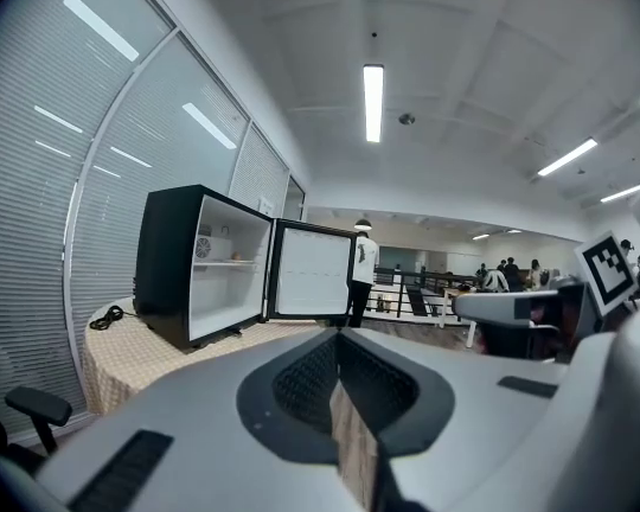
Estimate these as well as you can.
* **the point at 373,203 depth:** 3.251 meters.
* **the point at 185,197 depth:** 0.437 meters.
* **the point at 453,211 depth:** 2.865 meters.
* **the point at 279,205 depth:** 2.467 meters.
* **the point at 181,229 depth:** 0.432 meters.
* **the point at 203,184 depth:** 1.195 meters.
